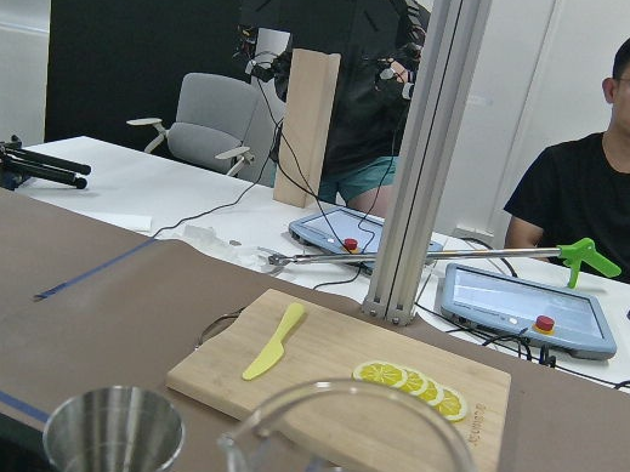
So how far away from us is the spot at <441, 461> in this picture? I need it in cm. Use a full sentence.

The spot at <441, 461> has a depth from the camera of 27.9 centimetres.

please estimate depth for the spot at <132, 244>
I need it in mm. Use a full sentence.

The spot at <132, 244> appears at a camera distance of 885 millimetres.

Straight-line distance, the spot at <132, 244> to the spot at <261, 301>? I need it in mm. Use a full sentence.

From the spot at <132, 244> to the spot at <261, 301> it is 268 millimetres.

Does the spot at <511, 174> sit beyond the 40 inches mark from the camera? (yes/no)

yes

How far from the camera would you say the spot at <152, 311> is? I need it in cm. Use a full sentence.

The camera is separated from the spot at <152, 311> by 71.7 centimetres.

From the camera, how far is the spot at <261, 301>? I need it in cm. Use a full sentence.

The camera is separated from the spot at <261, 301> by 74.9 centimetres.

